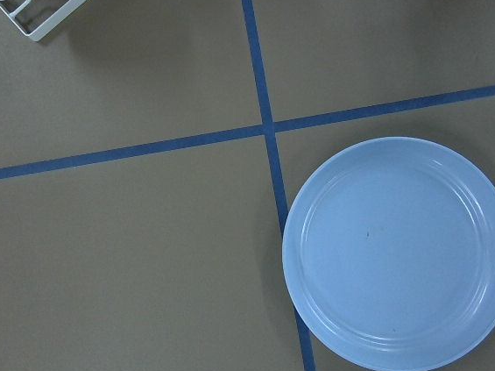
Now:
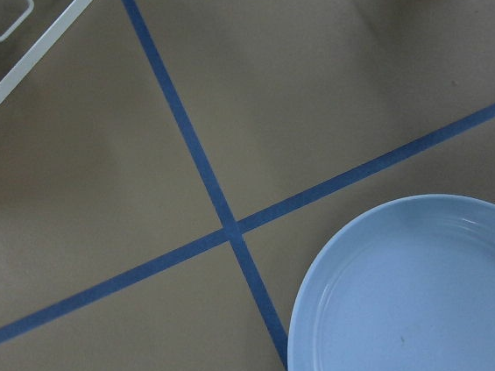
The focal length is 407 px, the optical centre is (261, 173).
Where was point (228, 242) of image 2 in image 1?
[263, 135]
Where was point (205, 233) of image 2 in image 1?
[248, 125]
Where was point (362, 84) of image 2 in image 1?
[403, 39]
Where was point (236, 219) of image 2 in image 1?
[274, 120]
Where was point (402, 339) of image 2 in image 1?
[368, 235]
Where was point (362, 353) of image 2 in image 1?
[337, 236]
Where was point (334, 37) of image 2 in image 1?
out of view
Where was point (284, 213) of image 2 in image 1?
[310, 125]
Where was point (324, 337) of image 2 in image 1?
[314, 219]
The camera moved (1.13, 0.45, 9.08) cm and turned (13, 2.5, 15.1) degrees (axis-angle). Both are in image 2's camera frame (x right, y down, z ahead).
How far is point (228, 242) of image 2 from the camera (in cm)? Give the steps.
Same point in image 1: (263, 135)
Lens distortion: small
With the camera's turn undone = (263, 135) rotated by (-13, -2.5, -15.1) degrees = (248, 230)
Parallax in x = 248 − 228 = 20 px
Pixels from centre = 248 − 261 = -13 px
Depth = (focal length × move right − pixels from centre × move ahead) / parallax = (407 × 1.13 − (-13) × 9.08) / 20 = (459.91 − (-118.04)) / 20 = 577.95 / 20 = 28.9 cm
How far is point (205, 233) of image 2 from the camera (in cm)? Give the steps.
Same point in image 1: (248, 125)
Lens distortion: small
With the camera's turn undone = (248, 125) rotated by (-13, -2.5, -15.1) degrees = (230, 224)
Parallax in x = 230 − 205 = 25 px
Pixels from centre = 230 − 261 = -31 px
Depth = (focal length × move right − pixels from centre × move ahead) / parallax = (407 × 1.13 − (-31) × 9.08) / 25 = (459.91 − (-281.48)) / 25 = 741.39 / 25 = 29.7 cm
